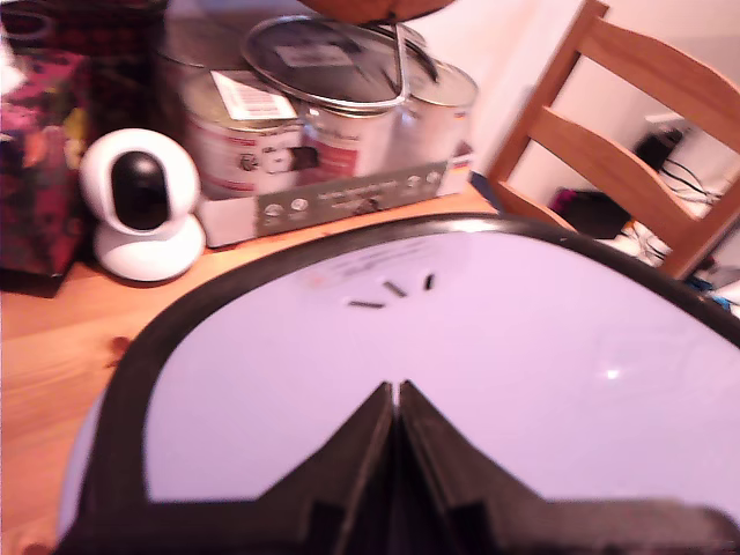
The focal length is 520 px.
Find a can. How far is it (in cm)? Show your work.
Position in the image: (250, 156)
Edge pixels: (185, 136), (300, 131)
Span in the image = √((300 - 185)² + (136 - 131)²) = 115 px
Actual span ≈ 9.4 cm
Depth = focal length × actual span / span in the image = 520 × 9.4 / 115 = 42.5 cm
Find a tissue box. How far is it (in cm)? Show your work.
Position in the image: (39, 220)
Edge pixels: (43, 51), (43, 274)
Span in the image = 274 - 51 = 223 px
Actual span ≈ 15.8 cm
Depth = focal length × actual span / span in the image = 520 × 15.8 / 223 = 36.8 cm
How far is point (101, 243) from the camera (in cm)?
41.1
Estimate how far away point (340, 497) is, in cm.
7.9
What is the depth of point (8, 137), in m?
0.310
